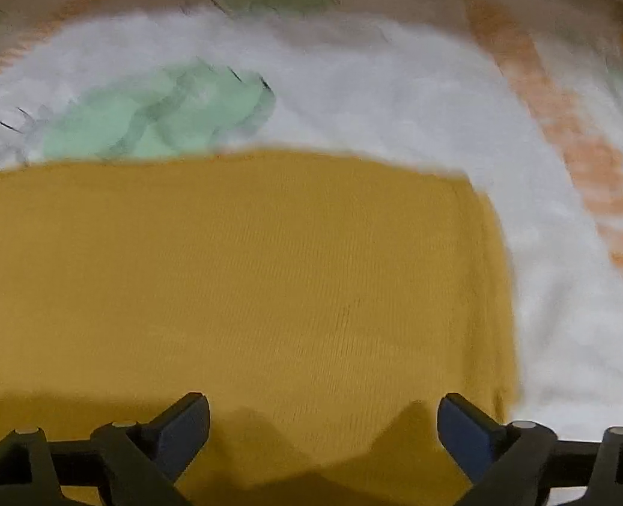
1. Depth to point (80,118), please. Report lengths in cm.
38.6 cm
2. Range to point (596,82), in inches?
20.5 in
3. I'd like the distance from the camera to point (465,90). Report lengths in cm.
43.9 cm
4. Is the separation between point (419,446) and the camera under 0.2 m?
yes
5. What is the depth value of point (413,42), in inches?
23.0 in
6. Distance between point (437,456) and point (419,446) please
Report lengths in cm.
0.8 cm
